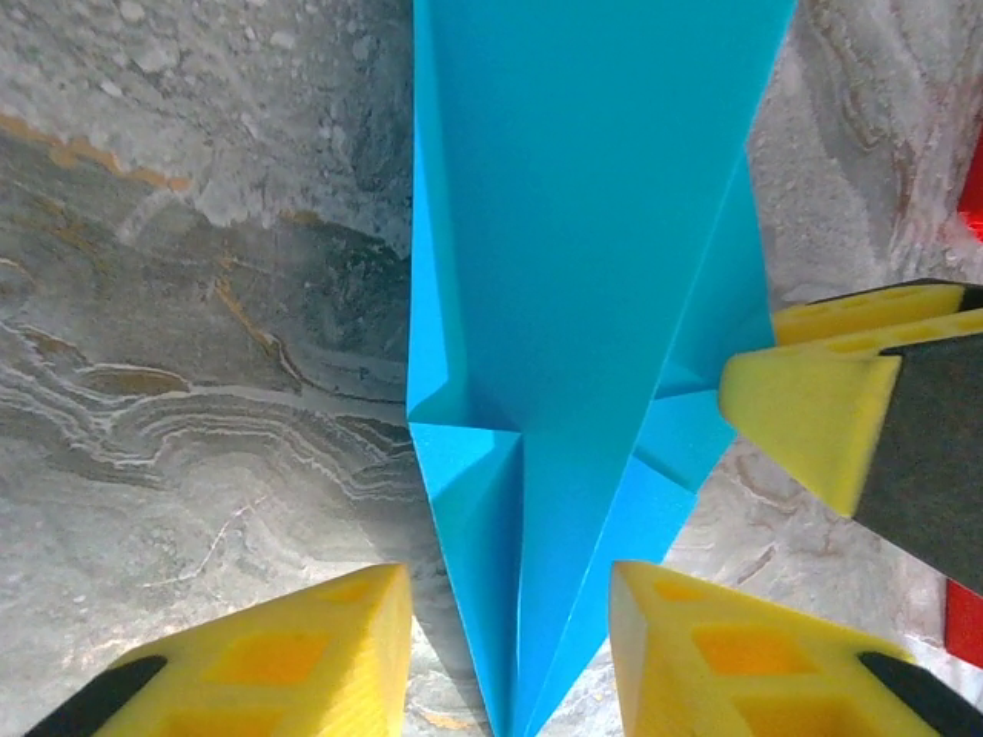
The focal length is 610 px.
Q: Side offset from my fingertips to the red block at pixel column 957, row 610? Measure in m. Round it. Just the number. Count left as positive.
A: -0.27
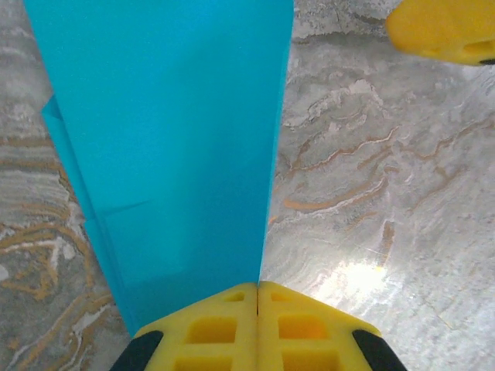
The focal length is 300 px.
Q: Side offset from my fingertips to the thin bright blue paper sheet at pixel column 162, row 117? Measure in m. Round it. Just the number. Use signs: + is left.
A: 0.03
